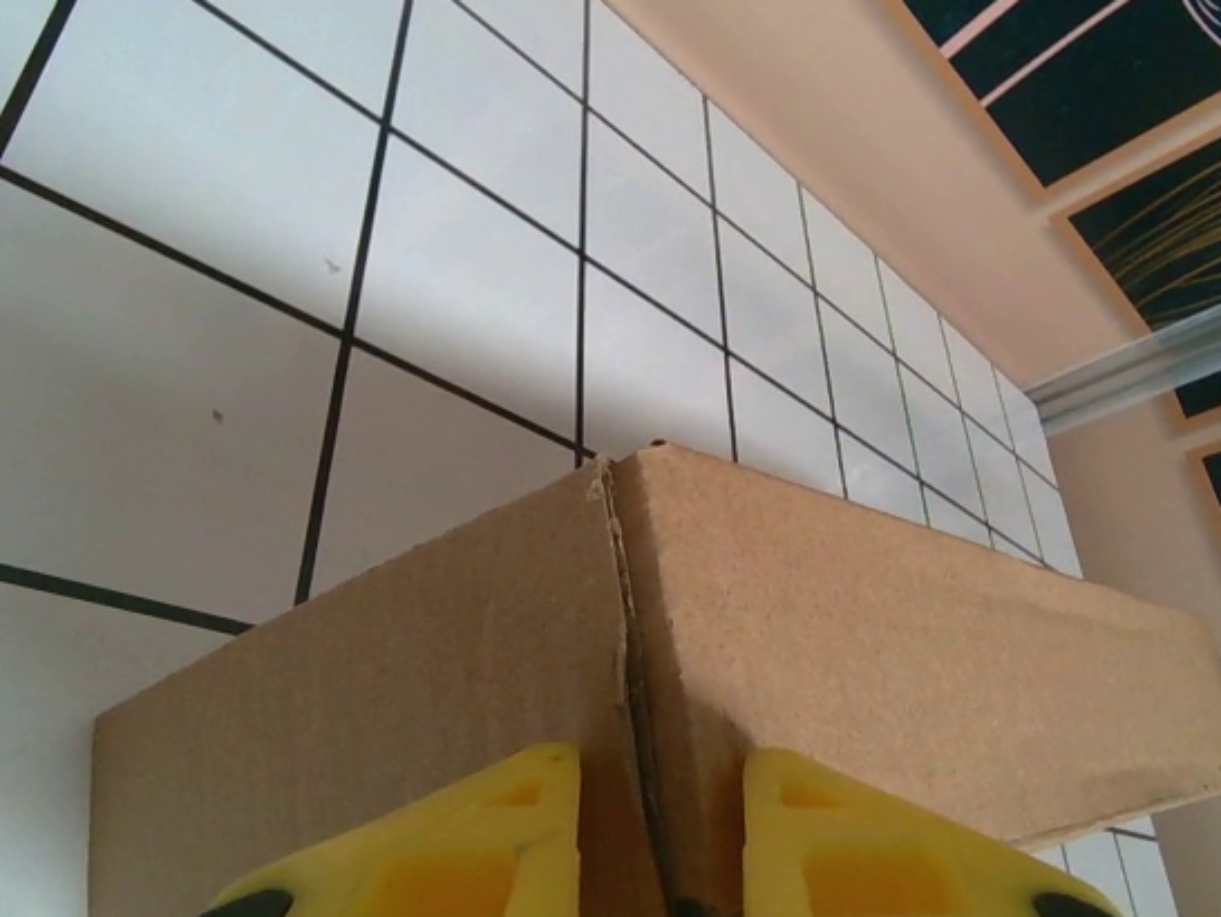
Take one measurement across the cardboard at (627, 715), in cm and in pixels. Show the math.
True span ≈ 21.1 cm
Endpoints: (90, 884), (1065, 578)
Span in pixels = sqrt((1065 - 90)^2 + (884 - 578)^2) = 1022 px
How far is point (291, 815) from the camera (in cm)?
13.3
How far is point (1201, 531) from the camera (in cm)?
78.3
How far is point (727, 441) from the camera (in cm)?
42.3
